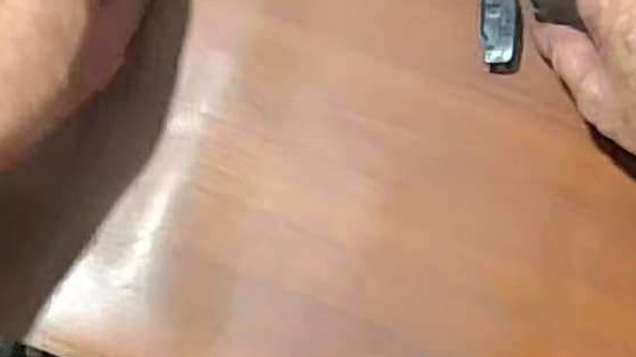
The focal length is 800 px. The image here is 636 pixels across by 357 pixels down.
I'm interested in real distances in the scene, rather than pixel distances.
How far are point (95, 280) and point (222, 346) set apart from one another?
0.06 metres

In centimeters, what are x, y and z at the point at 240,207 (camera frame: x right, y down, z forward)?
(-3.5, 1.3, 36.9)

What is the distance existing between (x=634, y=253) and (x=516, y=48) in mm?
110

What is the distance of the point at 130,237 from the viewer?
1.213 feet

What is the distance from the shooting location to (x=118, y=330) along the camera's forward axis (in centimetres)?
36.0

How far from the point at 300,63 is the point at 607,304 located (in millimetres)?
182

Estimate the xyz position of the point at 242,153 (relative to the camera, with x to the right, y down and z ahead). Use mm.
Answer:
(-34, -12, 371)

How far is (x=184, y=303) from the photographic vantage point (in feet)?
1.19

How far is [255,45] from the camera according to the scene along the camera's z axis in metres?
0.38

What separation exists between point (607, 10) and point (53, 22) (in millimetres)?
209

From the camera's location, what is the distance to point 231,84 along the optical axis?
37.6cm

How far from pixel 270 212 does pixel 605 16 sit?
16.8 centimetres

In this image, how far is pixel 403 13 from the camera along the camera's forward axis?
1.257ft

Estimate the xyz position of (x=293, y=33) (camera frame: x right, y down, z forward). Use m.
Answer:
(-0.011, -0.069, 0.380)

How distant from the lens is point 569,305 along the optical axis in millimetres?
364

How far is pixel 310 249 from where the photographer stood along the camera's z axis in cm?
36.7

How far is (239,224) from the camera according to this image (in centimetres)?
36.9
